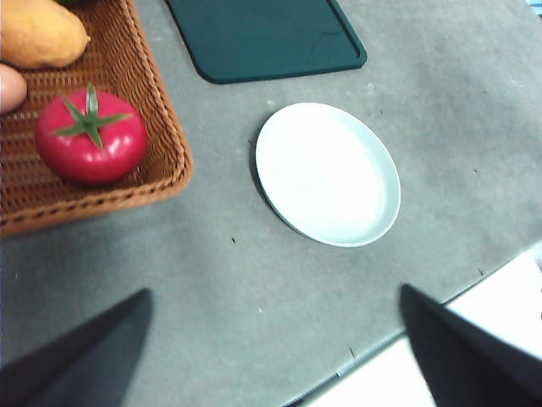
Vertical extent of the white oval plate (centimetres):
1.5
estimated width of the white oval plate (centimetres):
18.9
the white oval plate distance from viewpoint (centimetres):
46.1
